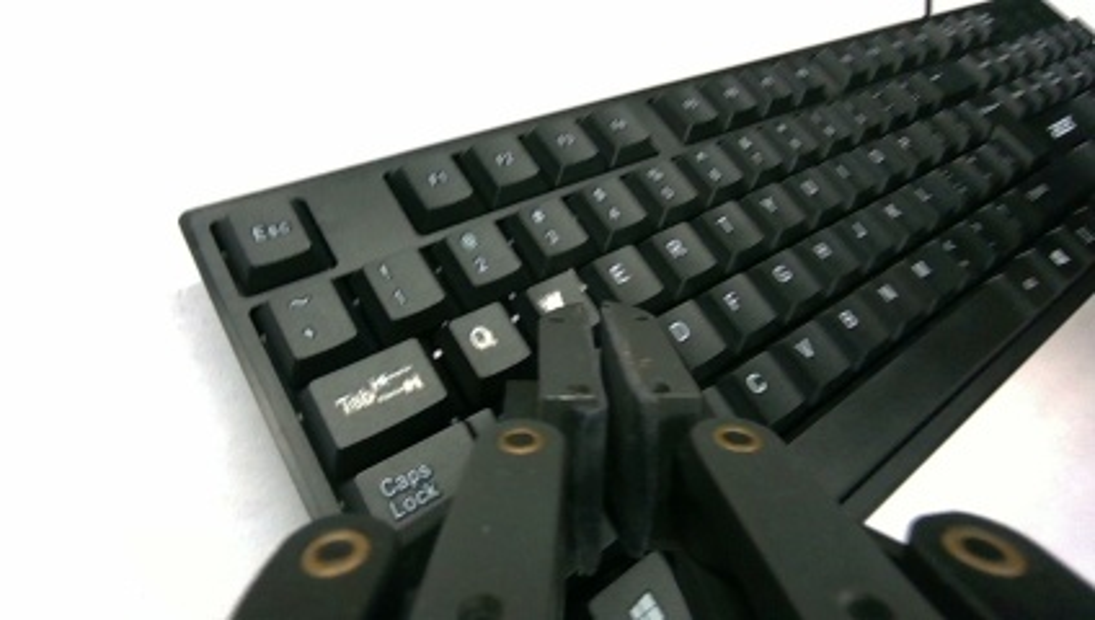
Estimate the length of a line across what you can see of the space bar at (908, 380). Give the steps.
Real span: about 1.5 cm
Edge pixels: (892, 362), (936, 409)
Span in pixels = sqrt((936 - 892)^2 + (409 - 362)^2) = 64 px
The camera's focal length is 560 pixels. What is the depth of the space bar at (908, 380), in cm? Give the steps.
Depth = focal length * real span / span in pixels = 560 * 1.5 / 64 = 13.1 cm
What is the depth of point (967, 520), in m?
0.06
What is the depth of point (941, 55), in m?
0.24
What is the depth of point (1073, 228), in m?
0.20
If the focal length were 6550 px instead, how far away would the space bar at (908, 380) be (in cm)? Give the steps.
Depth = focal length * real span / span in pixels = 6550 * 1.5 / 64 = 153.5 cm
